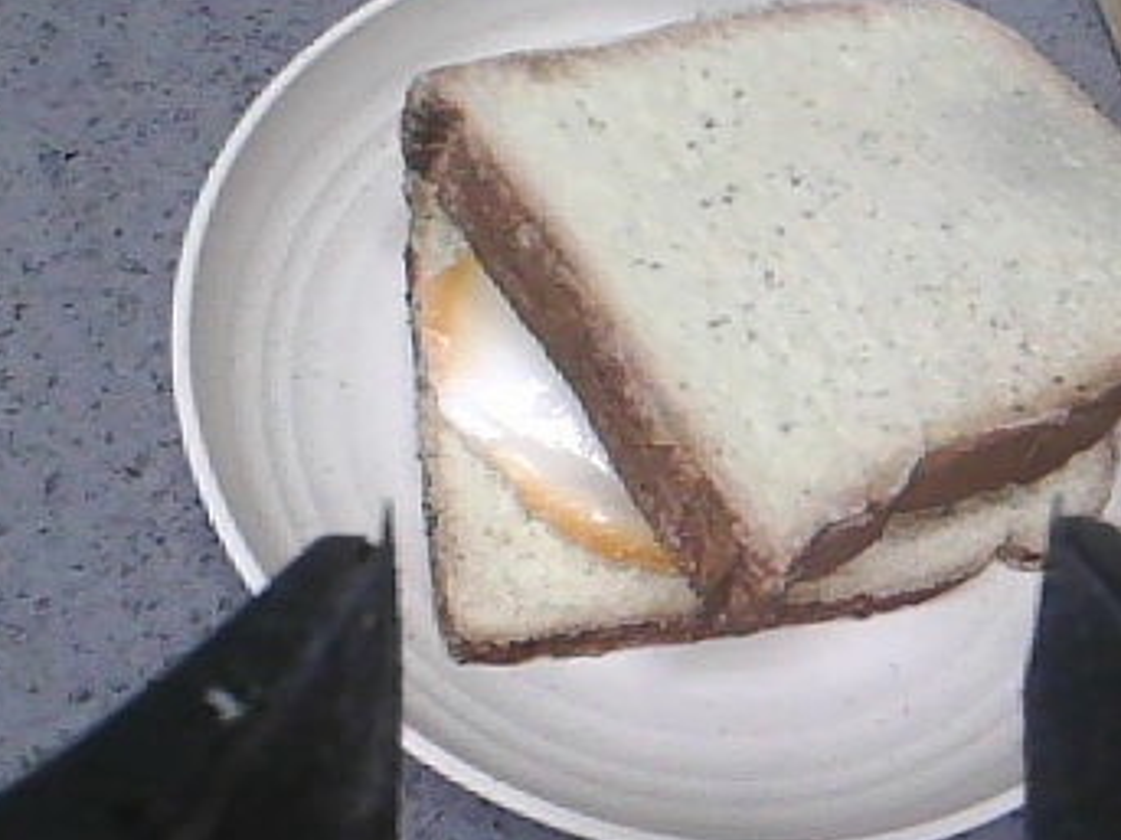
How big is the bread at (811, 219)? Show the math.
Actual size ≈ 10.5 cm
Edges: (679, 23), (993, 489)
Size in pixels = √((993 - 679)² + (489 - 23)²) = 562 px
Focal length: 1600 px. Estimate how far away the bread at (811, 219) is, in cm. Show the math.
Depth = focal length · actual size / size in pixels = 1600 · 10.5 / 562 = 29.9 cm
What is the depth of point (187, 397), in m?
0.267
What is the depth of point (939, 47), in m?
0.332
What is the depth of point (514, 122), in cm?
27.7
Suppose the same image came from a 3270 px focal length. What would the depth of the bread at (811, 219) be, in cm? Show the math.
Depth = focal length · actual size / size in pixels = 3270 · 10.5 / 562 = 61.1 cm
